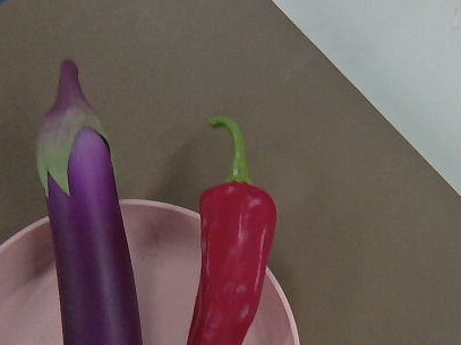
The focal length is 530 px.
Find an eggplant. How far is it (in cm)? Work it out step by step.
Position in the image: (96, 287)
Endpoints: (58, 283), (133, 278)
Apparent span = √((133 − 58)² + (283 − 278)²) = 75 px
Real span ≈ 3.7 cm
Depth = focal length × real span / apparent span = 530 × 3.7 / 75 = 26.1 cm
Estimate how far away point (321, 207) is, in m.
0.344
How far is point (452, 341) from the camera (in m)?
0.334
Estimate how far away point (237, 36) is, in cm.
36.3
